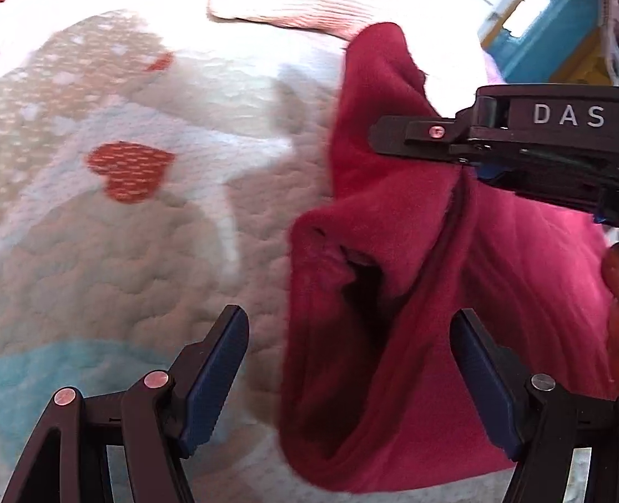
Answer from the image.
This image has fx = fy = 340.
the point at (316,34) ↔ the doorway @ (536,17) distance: 300.5 cm
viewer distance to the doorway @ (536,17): 191.2 cm
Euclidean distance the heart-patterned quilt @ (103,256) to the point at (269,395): 9.2 cm
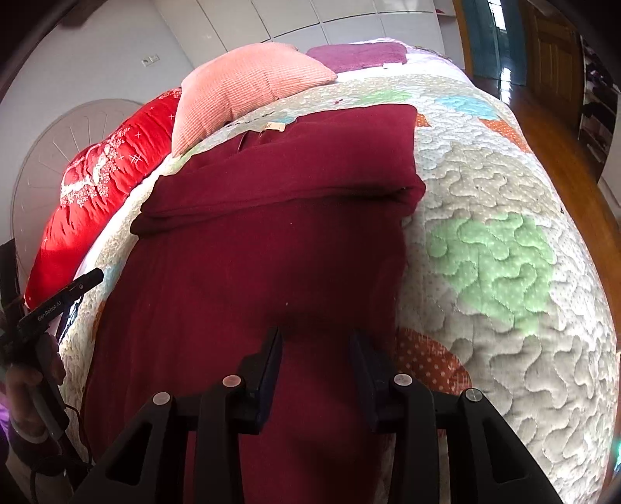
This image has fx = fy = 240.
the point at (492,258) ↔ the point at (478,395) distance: 9.7 cm
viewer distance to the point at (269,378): 8.5 cm
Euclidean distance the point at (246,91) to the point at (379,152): 41.5 cm
